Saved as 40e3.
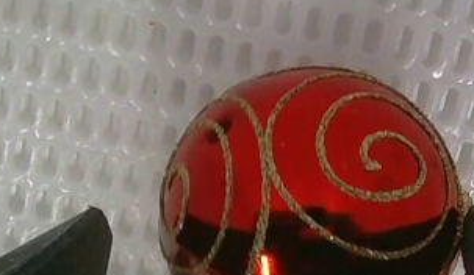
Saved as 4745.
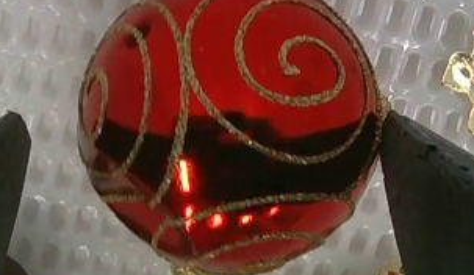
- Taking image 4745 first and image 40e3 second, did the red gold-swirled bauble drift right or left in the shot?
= right
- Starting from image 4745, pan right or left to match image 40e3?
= left
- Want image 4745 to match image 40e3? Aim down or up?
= up
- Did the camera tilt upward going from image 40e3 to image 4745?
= no
